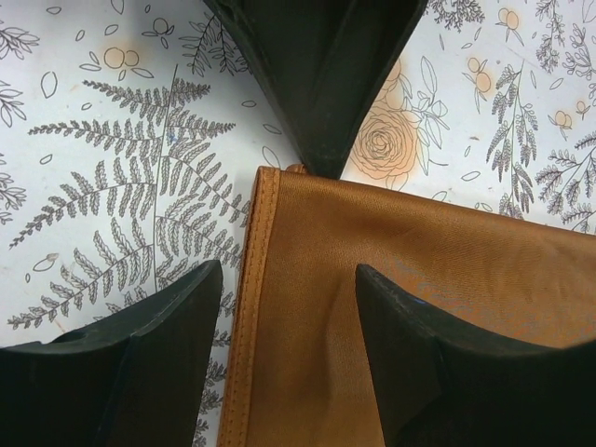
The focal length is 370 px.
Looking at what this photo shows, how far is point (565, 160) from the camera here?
8.61 inches

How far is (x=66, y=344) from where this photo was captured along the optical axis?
0.217 feet

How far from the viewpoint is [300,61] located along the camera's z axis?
0.128 metres

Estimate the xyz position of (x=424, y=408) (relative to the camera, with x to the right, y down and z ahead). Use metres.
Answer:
(0.027, 0.037, 0.074)

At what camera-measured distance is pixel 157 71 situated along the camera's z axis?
0.153 m

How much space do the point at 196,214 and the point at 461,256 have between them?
0.417ft

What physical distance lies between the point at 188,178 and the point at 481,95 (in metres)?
0.167

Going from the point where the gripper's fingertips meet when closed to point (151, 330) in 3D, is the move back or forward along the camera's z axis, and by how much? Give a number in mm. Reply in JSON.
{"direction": "back", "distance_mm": 70}

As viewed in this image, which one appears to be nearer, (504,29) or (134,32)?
(134,32)

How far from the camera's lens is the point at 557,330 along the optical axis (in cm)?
20.1

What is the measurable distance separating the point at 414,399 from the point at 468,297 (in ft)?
0.397

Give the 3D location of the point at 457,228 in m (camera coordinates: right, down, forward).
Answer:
(0.079, 0.001, 0.171)

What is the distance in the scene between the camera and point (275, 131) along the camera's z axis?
0.166 m

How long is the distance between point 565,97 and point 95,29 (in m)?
0.261

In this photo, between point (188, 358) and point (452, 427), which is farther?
point (188, 358)

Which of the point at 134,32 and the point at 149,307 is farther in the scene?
the point at 134,32

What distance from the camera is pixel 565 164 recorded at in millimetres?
219

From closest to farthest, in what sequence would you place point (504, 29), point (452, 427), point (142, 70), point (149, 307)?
point (452, 427) → point (149, 307) → point (142, 70) → point (504, 29)

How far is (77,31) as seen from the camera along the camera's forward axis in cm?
14.5

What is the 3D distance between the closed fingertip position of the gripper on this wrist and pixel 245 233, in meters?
0.025

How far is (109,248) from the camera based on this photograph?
0.468 ft

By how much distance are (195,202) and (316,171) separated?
5.2 centimetres

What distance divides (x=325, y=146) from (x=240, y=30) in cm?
5.4

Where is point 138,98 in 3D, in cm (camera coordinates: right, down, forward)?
(-6.3, -5.3, 15.0)

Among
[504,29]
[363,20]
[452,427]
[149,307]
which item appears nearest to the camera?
[452,427]

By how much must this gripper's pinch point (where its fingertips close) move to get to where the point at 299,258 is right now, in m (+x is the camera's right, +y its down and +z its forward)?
(0.005, -0.004, 0.008)

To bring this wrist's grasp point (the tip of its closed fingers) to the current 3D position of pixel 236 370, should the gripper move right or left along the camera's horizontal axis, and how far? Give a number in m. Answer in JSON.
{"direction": "left", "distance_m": 0.021}
